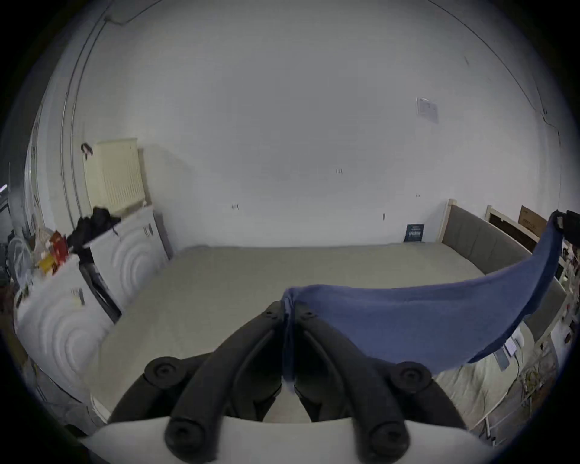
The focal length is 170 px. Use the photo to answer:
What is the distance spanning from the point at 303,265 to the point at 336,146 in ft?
2.277

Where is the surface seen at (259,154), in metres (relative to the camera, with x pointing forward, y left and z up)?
(0.896, 0.178, 0.442)

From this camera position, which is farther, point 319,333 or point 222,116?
point 222,116

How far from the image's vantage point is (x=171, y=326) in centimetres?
51.7

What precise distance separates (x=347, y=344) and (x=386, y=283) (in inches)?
31.83

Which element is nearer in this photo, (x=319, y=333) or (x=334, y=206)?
(x=319, y=333)

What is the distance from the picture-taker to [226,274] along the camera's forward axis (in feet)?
2.799

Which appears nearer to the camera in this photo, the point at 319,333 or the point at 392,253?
the point at 319,333

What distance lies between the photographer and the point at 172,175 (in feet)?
3.059

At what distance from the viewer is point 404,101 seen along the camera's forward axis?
0.702m

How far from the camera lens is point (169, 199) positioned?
3.290ft

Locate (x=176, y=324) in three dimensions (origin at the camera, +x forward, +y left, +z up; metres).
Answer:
(0.529, 0.463, -0.374)

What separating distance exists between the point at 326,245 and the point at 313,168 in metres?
0.507

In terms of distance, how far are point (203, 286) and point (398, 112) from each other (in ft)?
4.886

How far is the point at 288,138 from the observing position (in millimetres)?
857

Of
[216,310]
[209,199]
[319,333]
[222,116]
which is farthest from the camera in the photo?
[209,199]

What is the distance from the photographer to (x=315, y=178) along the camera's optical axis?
0.950m

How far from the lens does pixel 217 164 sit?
91.6cm

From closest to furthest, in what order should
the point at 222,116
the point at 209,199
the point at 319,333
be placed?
the point at 319,333 < the point at 222,116 < the point at 209,199

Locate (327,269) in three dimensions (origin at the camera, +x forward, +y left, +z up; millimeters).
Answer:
(860, -193, -190)

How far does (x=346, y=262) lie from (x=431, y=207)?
827mm

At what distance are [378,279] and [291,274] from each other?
1.444ft

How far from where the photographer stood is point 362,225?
3.493 ft
